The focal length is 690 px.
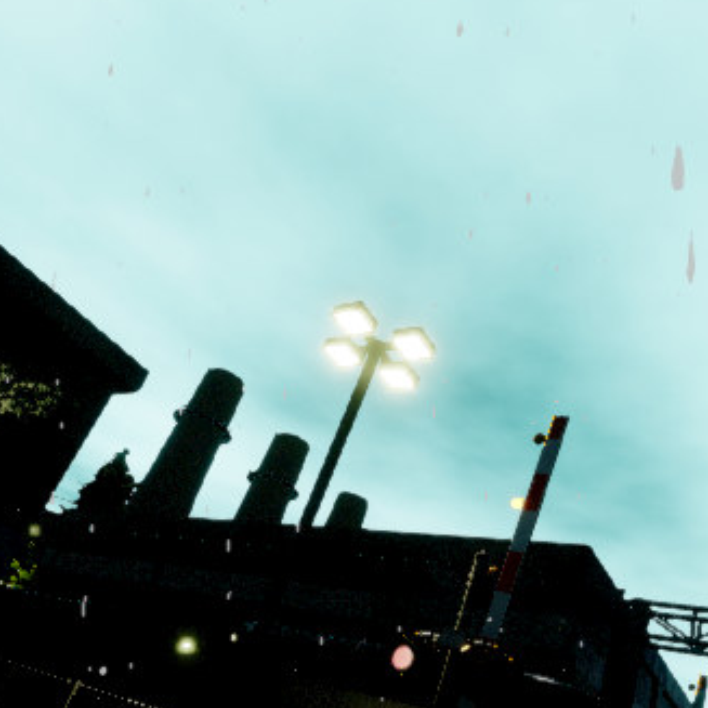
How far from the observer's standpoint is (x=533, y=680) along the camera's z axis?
1778 centimetres

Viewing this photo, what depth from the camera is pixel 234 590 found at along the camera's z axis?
28499 millimetres

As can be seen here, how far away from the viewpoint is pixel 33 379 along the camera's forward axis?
1949 cm

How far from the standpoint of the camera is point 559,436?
1008cm

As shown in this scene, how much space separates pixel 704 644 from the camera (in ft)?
52.2

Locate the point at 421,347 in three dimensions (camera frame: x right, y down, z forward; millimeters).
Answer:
(1393, 22, 13842)

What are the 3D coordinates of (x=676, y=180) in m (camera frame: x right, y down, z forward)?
(0.73, -0.37, 1.59)

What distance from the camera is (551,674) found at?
18779 millimetres

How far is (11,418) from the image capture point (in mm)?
18881

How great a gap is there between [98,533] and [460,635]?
106 feet

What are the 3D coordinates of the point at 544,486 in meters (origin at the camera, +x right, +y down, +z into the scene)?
(2.78, 1.98, 9.64)

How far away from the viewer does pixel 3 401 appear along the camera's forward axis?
739 inches

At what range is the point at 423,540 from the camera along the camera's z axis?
2457 cm
